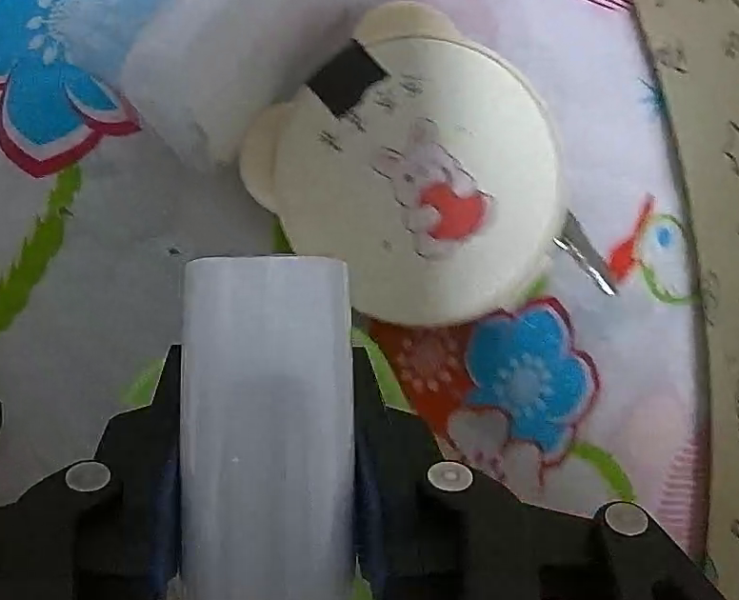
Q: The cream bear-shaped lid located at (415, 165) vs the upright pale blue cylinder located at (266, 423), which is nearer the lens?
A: upright pale blue cylinder
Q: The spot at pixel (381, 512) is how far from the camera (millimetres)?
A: 79
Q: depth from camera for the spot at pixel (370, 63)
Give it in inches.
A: 5.5
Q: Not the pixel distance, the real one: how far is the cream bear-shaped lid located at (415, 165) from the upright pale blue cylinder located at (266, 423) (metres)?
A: 0.079
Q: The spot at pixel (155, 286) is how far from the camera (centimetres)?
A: 14.5
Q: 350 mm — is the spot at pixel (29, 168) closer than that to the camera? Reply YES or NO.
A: YES
